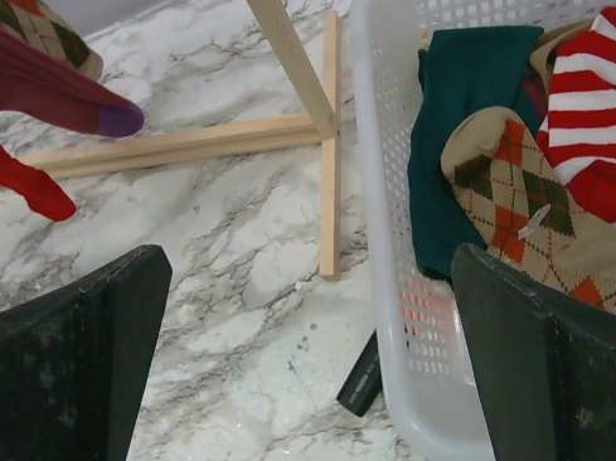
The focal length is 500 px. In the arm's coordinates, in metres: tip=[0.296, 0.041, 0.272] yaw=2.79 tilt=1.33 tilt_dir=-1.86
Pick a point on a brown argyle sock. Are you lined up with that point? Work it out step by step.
Brown argyle sock: at (8, 0)
Spot straight below the gripper: (392, 340)
Gap right in the picture ≈ -0.292 m
Gap up in the picture ≈ 0.283 m
Picture right, in the arm's axes = (cos(yaw), sin(yaw)) = (cos(2.79), sin(2.79)) = (-0.939, 0.344)
Picture up, in the arm's axes = (-sin(yaw), cos(yaw)) = (-0.344, -0.939)
Move = gap right × picture right + gap up × picture up = -0.292 × (-0.939, 0.344) + 0.283 × (-0.344, -0.939) = (0.177, -0.366) m
Target = tip + move = (0.296, 0.041) + (0.177, -0.366) = (0.473, -0.325) m
Distance to move = √(0.177² + (-0.366)²) = 0.407 m
Lined up (within 0.02 m)? 0.407 ≥ 0.02, so no
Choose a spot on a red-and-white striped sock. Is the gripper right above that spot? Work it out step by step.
Red-and-white striped sock: at (606, 146)
Spot straight below the gripper: (392, 340)
Gap right in the picture ≈ 0.151 m
Gap up in the picture ≈ 0.128 m
Picture right, in the arm's axes = (cos(yaw), sin(yaw)) = (cos(2.79), sin(2.79)) = (-0.939, 0.344)
Picture up, in the arm's axes = (-sin(yaw), cos(yaw)) = (-0.344, -0.939)
Move = gap right × picture right + gap up × picture up = 0.151 × (-0.939, 0.344) + 0.128 × (-0.344, -0.939) = (-0.186, -0.068) m
Target = tip + move = (0.296, 0.041) + (-0.186, -0.068) = (0.110, -0.027) m
Distance to move = √((-0.186)² + (-0.068)²) = 0.198 m
Lined up (within 0.02 m)? 0.198 ≥ 0.02, so no
